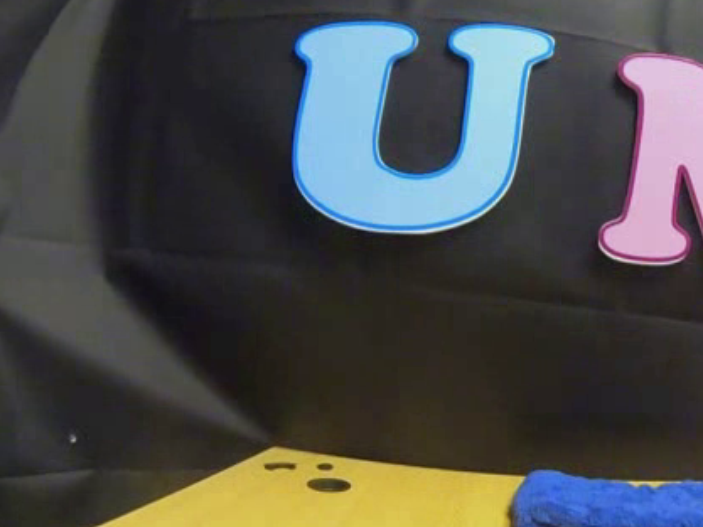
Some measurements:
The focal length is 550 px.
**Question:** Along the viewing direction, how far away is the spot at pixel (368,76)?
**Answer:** 71.4 centimeters, roughly.

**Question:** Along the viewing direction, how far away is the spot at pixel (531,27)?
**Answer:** 69.1 centimeters, roughly.

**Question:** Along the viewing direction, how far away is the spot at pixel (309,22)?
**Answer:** 74.2 centimeters, roughly.

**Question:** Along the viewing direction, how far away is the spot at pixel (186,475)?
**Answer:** 79.4 centimeters, roughly.

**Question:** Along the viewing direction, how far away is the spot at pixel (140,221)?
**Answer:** 78.5 centimeters, roughly.

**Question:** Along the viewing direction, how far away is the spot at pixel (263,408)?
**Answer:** 80.8 centimeters, roughly.

